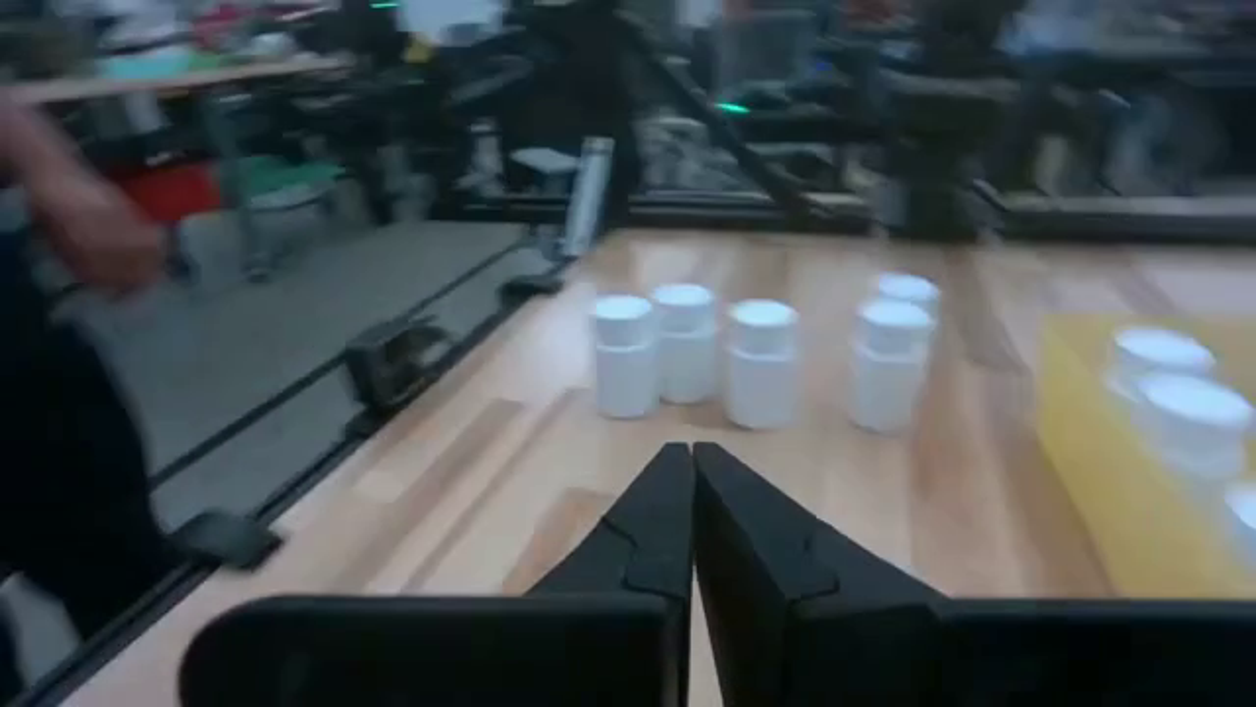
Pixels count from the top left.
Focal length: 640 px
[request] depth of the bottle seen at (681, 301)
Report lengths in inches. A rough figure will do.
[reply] Maybe 15 inches.
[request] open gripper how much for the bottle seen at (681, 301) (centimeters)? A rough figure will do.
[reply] About 4 centimeters.
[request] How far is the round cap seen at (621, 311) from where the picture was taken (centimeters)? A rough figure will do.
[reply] I'd estimate 39 centimeters.
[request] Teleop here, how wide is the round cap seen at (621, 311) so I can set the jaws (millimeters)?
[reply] 34 millimeters, roughly.
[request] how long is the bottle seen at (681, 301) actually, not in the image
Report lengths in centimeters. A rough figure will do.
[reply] around 8 centimeters
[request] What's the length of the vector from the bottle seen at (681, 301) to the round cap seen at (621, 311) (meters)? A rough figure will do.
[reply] 0.04 meters or so.
